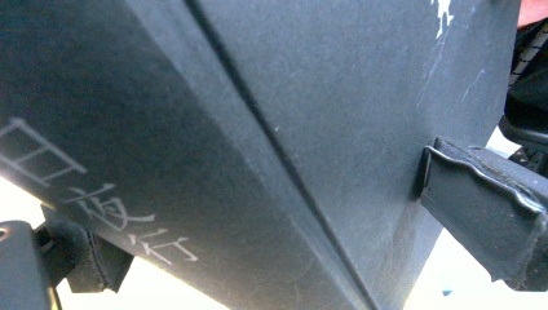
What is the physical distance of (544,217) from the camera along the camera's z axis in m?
0.060

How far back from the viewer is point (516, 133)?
310 millimetres
